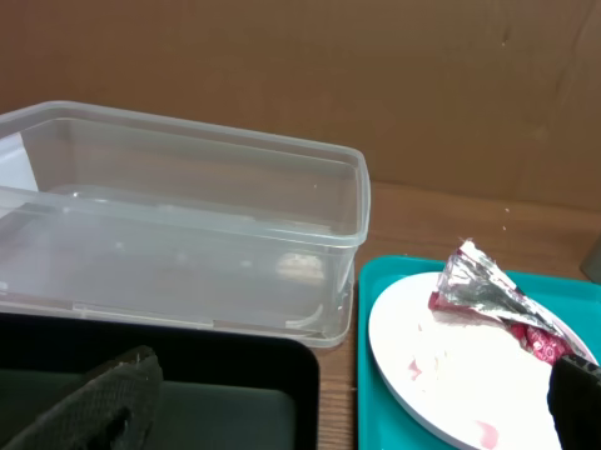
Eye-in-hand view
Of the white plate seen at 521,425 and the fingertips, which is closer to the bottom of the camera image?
the white plate seen at 521,425
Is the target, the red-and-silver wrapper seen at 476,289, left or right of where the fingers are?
right
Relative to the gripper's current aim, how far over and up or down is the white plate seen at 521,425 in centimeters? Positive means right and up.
(11.5, -17.5)
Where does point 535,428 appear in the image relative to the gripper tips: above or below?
below
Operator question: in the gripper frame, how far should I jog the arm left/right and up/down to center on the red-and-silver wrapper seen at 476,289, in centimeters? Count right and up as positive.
(10.2, -12.9)
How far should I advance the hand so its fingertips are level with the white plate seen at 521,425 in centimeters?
12.0
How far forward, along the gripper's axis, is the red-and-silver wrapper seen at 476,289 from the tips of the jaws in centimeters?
21.8
